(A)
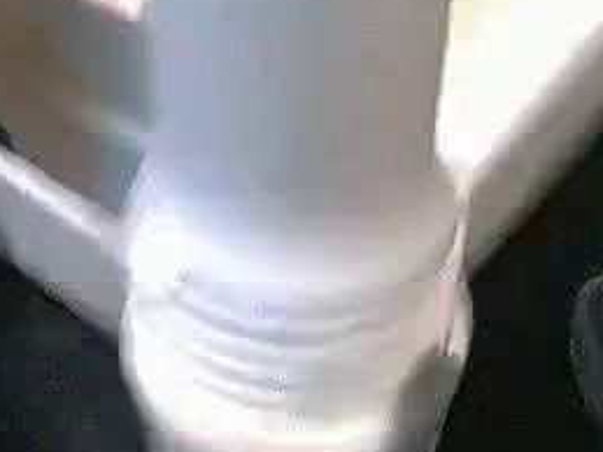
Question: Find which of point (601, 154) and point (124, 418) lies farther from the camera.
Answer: point (601, 154)

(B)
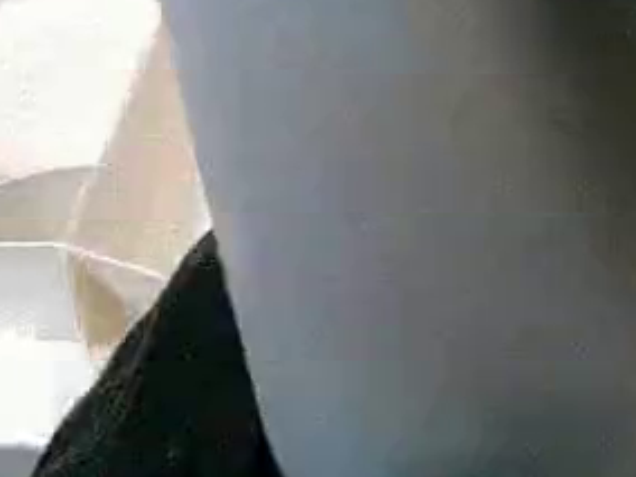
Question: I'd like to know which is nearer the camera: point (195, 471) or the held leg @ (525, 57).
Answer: the held leg @ (525, 57)

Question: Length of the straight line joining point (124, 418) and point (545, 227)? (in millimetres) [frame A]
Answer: 112 mm

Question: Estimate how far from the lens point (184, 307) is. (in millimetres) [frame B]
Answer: 82 mm

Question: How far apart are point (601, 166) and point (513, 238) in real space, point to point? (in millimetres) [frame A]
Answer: 40 mm

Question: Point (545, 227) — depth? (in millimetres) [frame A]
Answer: 230 mm

